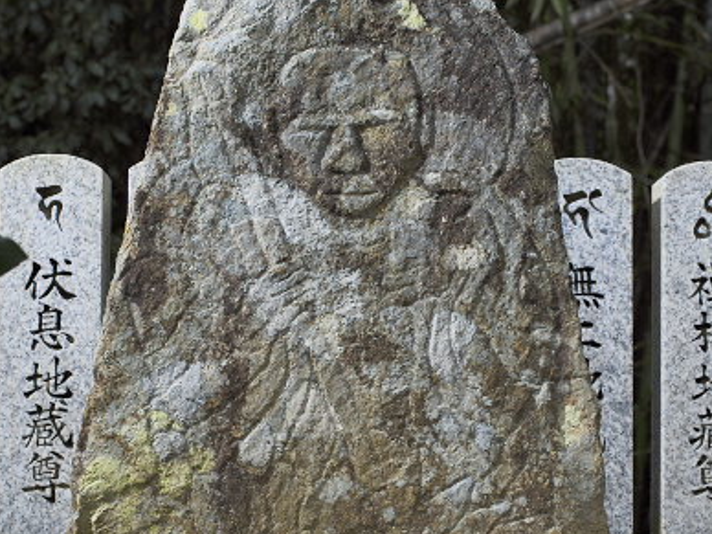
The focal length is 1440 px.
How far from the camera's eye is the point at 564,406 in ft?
11.8

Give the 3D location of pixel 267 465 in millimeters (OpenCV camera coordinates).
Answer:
(-221, 492, 3572)

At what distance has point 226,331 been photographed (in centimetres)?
361

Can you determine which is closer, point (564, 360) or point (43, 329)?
point (564, 360)

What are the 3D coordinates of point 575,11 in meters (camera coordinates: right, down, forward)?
(0.91, -1.06, 6.06)

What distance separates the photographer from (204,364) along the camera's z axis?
11.8ft

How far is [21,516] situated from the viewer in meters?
4.95

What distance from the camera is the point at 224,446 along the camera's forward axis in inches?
141

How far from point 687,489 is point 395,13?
2.14 meters

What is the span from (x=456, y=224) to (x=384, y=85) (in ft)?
1.31

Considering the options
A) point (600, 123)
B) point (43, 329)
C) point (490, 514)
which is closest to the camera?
point (490, 514)

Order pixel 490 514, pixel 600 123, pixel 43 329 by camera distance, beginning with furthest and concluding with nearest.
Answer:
pixel 600 123
pixel 43 329
pixel 490 514

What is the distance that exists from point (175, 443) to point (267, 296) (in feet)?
1.41

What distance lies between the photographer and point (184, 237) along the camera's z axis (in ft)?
12.0

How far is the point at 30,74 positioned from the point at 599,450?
389 cm

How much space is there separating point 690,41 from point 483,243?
10.2 ft

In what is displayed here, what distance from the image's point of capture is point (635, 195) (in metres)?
6.48

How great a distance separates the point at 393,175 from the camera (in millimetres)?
3660

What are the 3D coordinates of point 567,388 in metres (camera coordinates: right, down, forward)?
(0.53, 0.30, 3.62)

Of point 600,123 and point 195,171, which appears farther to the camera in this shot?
point 600,123

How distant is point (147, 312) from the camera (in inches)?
143

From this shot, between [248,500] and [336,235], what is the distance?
70cm
